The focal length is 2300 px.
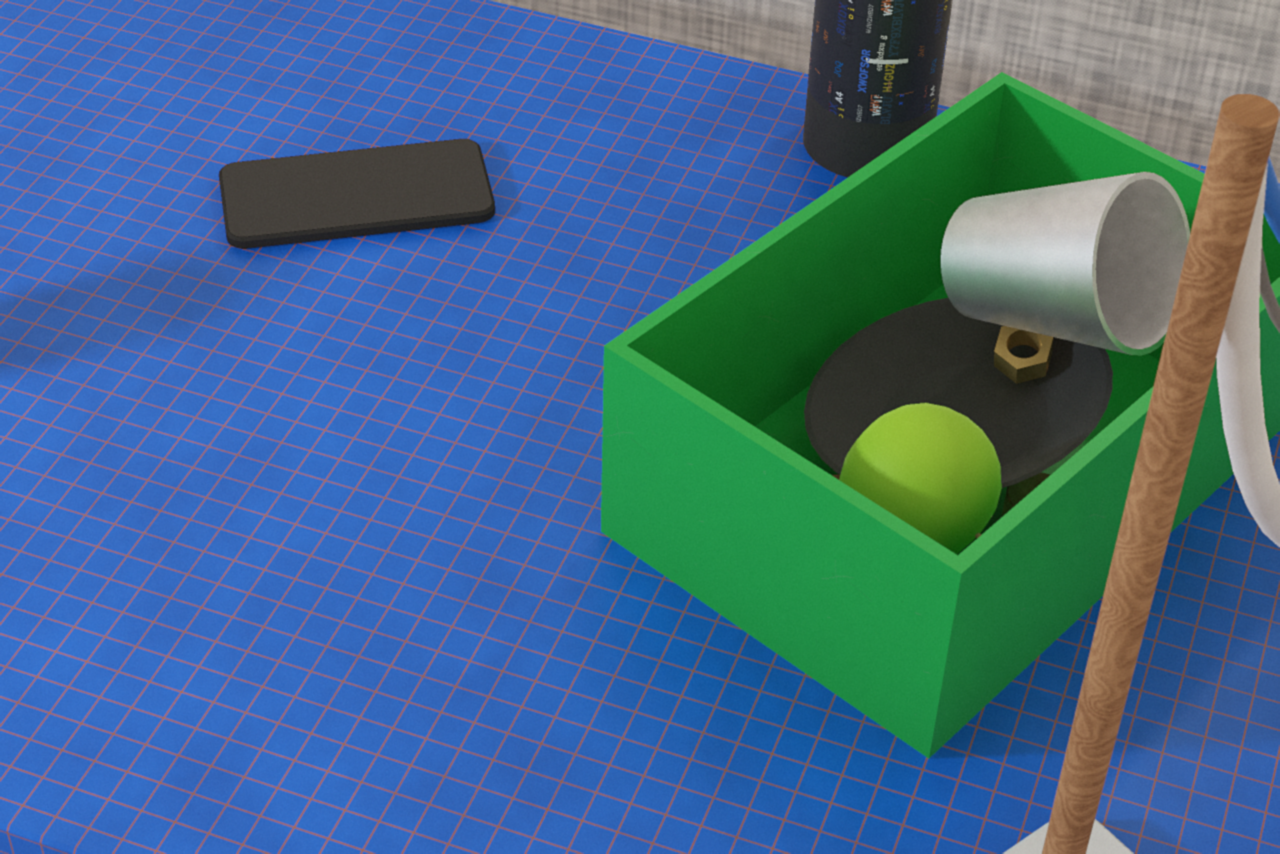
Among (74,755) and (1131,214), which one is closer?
(74,755)

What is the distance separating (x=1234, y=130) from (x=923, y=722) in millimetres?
415

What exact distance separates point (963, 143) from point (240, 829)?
506 mm

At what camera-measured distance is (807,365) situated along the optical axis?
1174 millimetres

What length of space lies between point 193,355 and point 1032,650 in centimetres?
45.9

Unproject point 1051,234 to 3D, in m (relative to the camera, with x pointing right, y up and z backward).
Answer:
(0.189, 0.088, -1.053)

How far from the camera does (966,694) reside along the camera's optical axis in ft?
3.317

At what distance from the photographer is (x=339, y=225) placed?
49.82 inches

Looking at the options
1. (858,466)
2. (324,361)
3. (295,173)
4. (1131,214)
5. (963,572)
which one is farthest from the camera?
(295,173)

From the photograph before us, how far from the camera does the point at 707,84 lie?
4.544 ft

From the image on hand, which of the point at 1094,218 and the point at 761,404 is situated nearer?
the point at 1094,218

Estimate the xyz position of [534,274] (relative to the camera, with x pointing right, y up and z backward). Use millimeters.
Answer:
(-57, 83, -1252)

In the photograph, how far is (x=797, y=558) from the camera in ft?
3.307

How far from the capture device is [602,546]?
1105 millimetres

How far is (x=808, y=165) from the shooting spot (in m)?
1.329

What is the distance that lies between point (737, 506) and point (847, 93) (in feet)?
1.154

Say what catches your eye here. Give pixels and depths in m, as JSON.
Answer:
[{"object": "phone", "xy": [355, 193], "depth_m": 1.286}, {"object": "nut", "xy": [1021, 365], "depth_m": 1.111}]

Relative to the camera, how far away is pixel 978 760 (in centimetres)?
101.5
